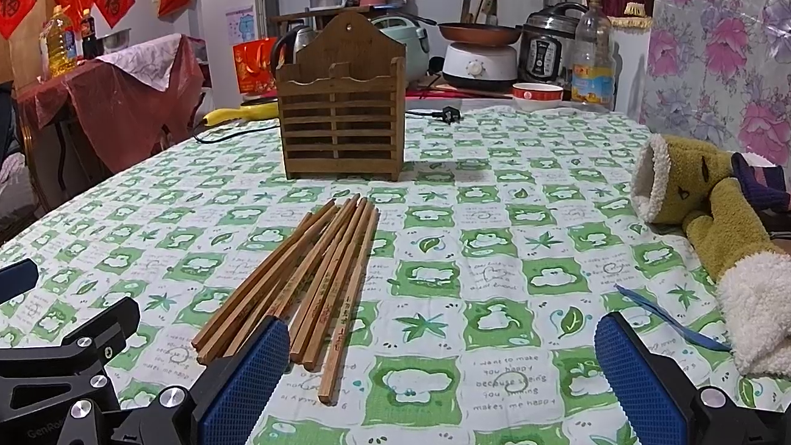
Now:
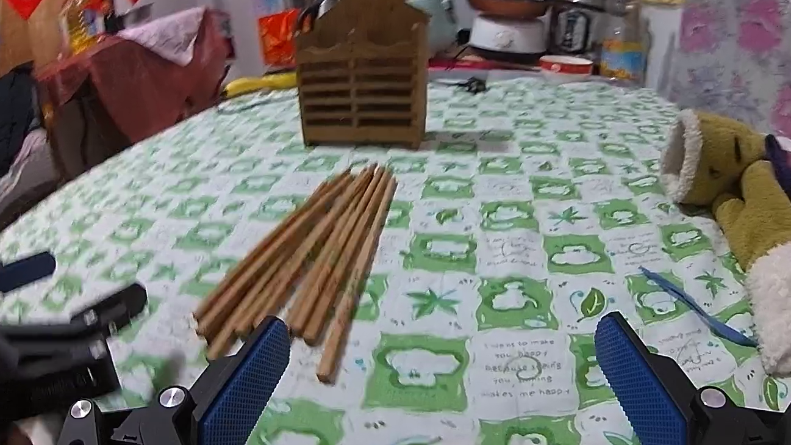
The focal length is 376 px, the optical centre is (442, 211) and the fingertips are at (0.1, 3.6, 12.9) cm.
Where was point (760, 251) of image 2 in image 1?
[728, 264]
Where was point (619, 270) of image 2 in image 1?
[595, 289]
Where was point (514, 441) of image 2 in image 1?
out of view
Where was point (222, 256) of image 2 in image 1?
[214, 286]
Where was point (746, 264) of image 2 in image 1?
[716, 276]
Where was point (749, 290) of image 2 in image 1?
[720, 301]
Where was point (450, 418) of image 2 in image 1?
[446, 431]
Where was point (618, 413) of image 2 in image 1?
[603, 418]
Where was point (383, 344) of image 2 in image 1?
[379, 366]
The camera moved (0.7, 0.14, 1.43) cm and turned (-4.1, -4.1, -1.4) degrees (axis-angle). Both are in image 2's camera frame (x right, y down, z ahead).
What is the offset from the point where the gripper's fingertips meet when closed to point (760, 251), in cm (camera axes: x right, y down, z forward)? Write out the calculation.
In image 1: (728, 264)
Lens distortion: too large to triangulate
Depth ~ 18.1 cm
Right of the camera ~ 21.0 cm
Down from the camera ~ 2.6 cm
From the fingertips = (right, down, depth) - fingertips = (21.0, 2.6, 18.1) - (0.1, 3.6, 12.9) = (20.9, -1.0, 5.2) cm
Between the fingers? no
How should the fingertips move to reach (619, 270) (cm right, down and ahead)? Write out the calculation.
In image 1: (595, 289)
Lens distortion: too large to triangulate
Depth ~ 22.3 cm
Right of the camera ~ 11.5 cm
Down from the camera ~ 3.8 cm
From the fingertips = (right, down, depth) - fingertips = (11.5, 3.8, 22.3) - (0.1, 3.6, 12.9) = (11.4, 0.2, 9.4) cm
Between the fingers? no
